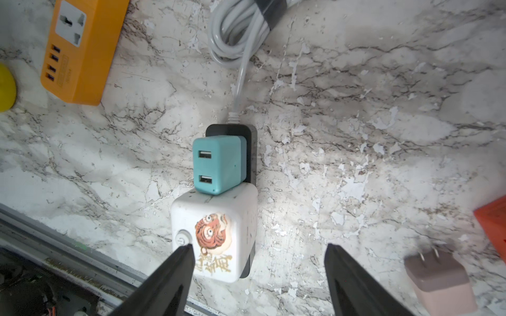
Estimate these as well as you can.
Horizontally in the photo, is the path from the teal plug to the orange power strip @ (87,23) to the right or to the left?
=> Left
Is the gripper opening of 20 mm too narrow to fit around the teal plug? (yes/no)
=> Yes
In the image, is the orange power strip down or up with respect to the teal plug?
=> Up
